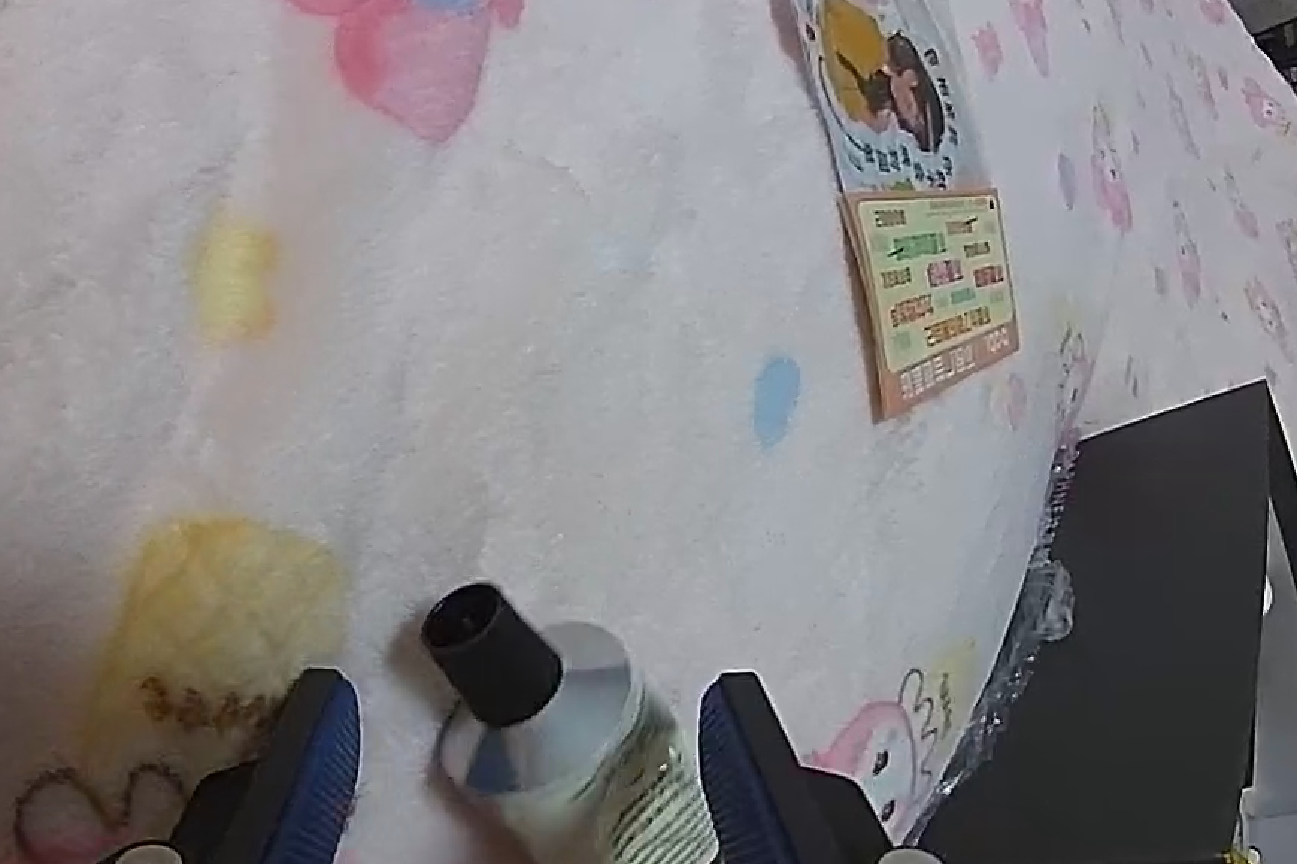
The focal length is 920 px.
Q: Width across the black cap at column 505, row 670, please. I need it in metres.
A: Something like 0.013 metres.
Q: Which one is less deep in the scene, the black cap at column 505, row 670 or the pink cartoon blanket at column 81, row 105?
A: That's the pink cartoon blanket.
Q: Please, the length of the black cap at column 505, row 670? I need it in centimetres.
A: Around 2.1 centimetres, longest side.
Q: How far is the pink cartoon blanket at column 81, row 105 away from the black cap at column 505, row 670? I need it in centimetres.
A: Just about 9.1 centimetres.
